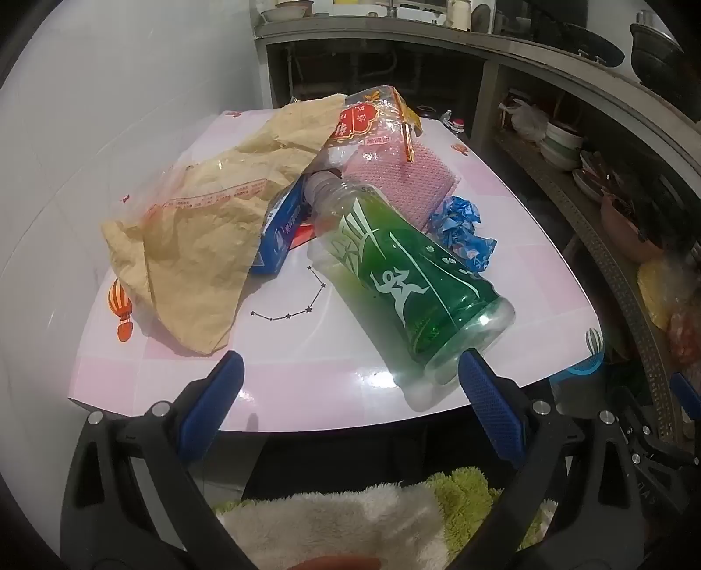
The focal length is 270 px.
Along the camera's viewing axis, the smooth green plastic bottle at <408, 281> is 16 centimeters out.
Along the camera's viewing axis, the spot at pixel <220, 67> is 55 centimeters out.
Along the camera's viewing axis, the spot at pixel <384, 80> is 118 centimeters out.
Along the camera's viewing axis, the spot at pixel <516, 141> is 80 centimeters out.
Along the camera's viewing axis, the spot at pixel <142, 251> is 16 centimeters out.
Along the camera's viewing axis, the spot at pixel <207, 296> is 20 centimeters out.
